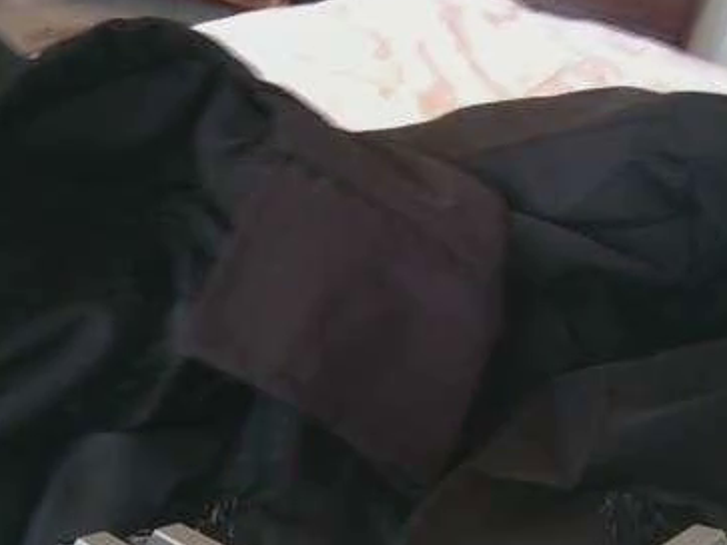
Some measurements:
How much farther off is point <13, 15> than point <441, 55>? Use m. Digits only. 2.05
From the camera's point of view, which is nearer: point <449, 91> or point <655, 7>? point <449, 91>
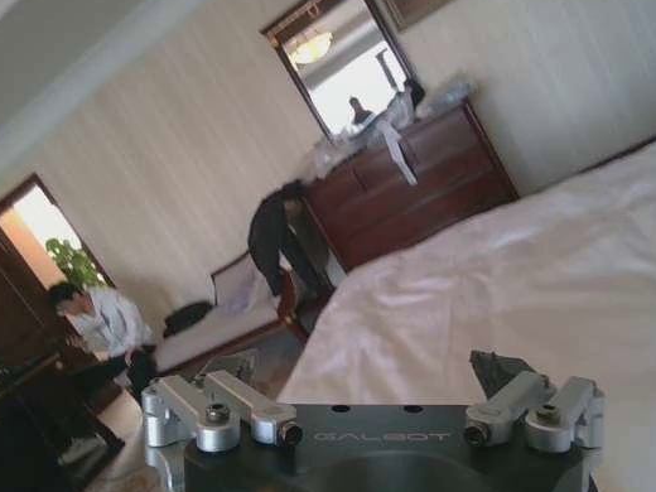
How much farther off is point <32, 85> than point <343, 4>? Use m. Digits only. 0.56
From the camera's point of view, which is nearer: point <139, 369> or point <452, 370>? point <452, 370>
